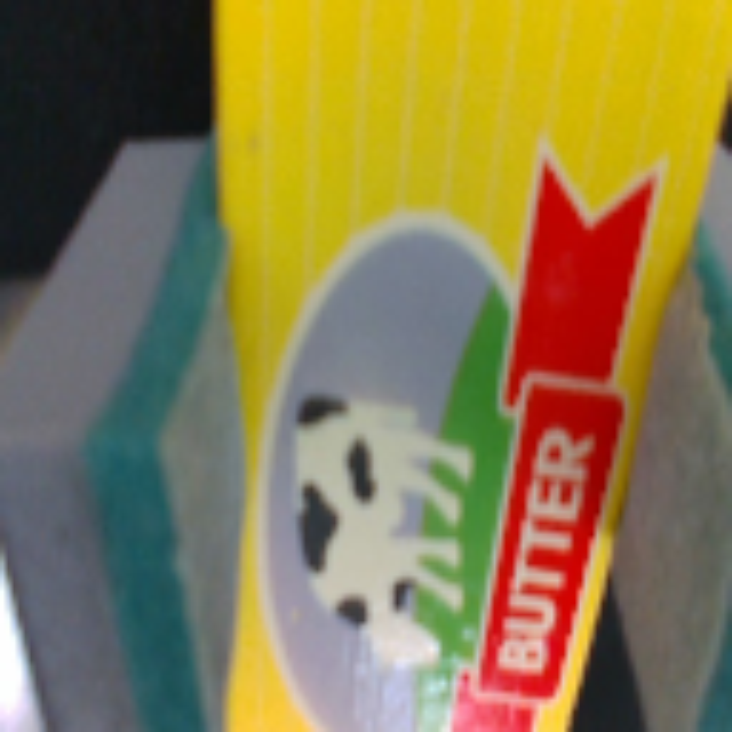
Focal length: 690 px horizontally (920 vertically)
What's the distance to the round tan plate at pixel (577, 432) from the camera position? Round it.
not in frame

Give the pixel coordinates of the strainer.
strainer not visible

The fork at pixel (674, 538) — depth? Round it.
fork not visible

